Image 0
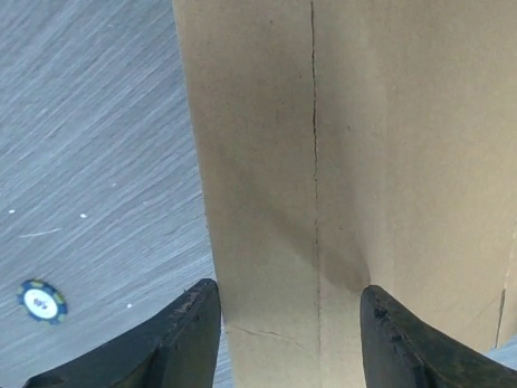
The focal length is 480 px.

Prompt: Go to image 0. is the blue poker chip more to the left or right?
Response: Left

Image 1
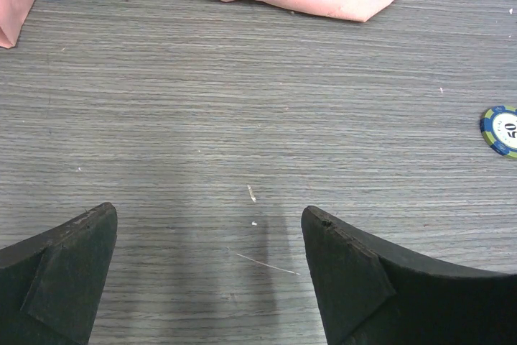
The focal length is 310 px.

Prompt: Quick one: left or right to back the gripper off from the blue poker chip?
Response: Left

